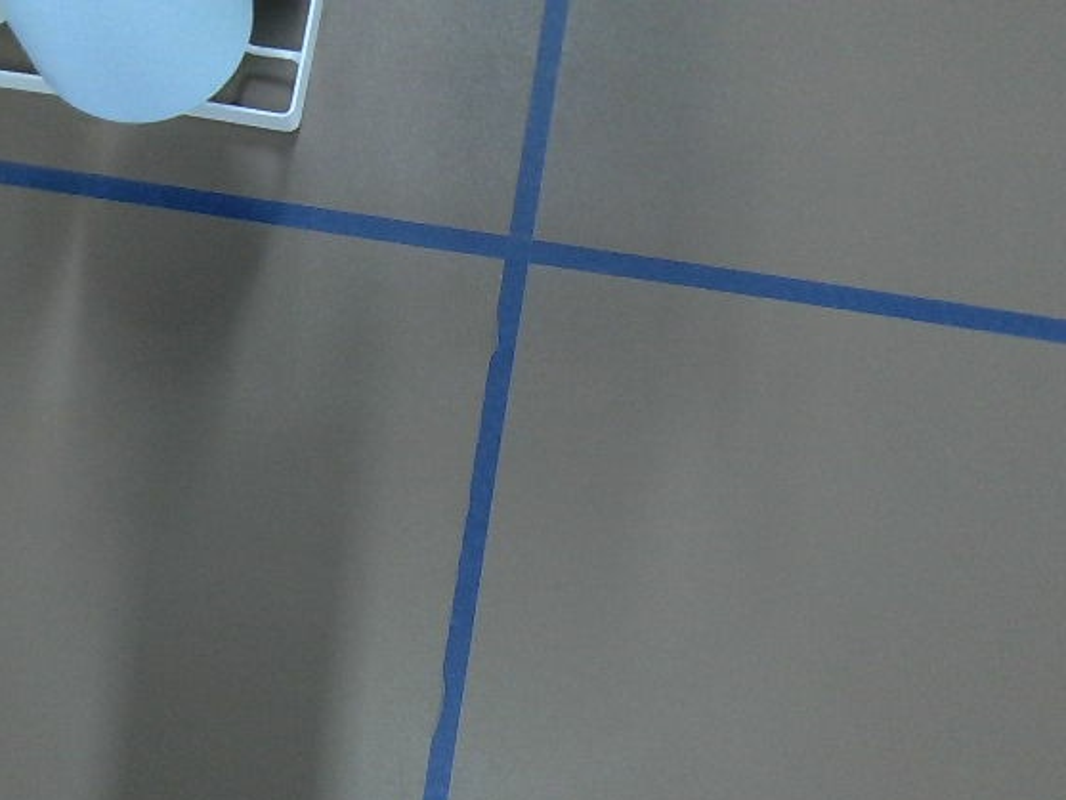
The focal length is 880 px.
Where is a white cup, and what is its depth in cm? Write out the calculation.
Pixel: (121, 58)
Opposite edges: (33, 61), (239, 61)
Size in pixels = 239 - 33 = 206 px
Physical size ~ 6.2 cm
Depth = focal length * physical size / size in pixels = 880 * 6.2 / 206 = 26.5 cm
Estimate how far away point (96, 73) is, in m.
0.27
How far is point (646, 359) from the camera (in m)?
0.37
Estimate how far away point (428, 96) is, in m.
0.37
